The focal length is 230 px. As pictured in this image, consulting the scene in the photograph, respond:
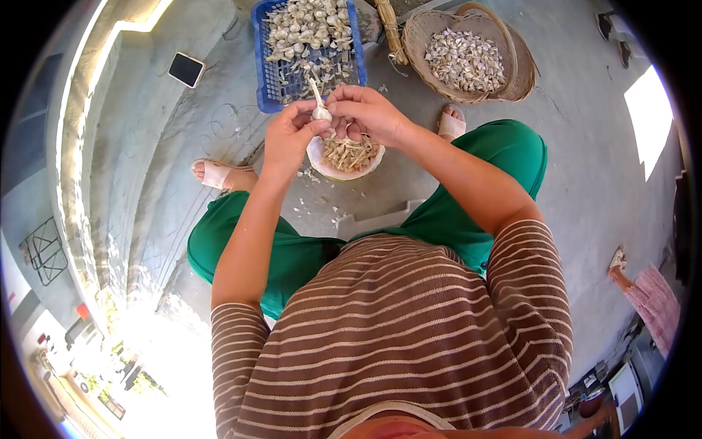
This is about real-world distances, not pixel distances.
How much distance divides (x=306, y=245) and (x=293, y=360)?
0.308 m

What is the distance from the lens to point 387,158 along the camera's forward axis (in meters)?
0.799

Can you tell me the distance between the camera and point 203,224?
37.7 cm

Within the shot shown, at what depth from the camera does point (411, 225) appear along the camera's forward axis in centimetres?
48.3

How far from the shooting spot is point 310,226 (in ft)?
2.986

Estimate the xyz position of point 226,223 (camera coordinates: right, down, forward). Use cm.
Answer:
(-23.6, -1.1, 40.3)

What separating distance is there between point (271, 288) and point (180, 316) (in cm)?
200.8

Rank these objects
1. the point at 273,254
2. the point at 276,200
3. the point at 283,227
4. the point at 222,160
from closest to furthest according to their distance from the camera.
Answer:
the point at 276,200 → the point at 273,254 → the point at 283,227 → the point at 222,160

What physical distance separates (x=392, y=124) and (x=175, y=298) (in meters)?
2.088

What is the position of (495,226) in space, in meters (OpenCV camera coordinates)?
(0.216, -0.003, 0.277)

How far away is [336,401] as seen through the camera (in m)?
0.168

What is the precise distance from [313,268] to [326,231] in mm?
424

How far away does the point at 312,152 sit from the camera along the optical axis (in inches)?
23.32

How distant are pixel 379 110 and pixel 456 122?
0.533m

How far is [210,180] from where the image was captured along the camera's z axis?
633 millimetres

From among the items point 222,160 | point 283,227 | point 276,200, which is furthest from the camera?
point 222,160

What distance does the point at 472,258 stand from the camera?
1.267 ft

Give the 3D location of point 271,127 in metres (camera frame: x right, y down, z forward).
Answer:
(-0.099, -0.135, 0.266)

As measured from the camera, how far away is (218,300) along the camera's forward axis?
309 millimetres

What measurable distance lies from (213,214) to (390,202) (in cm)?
64.0

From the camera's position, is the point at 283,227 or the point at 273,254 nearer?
the point at 273,254

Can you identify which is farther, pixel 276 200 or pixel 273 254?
pixel 273 254
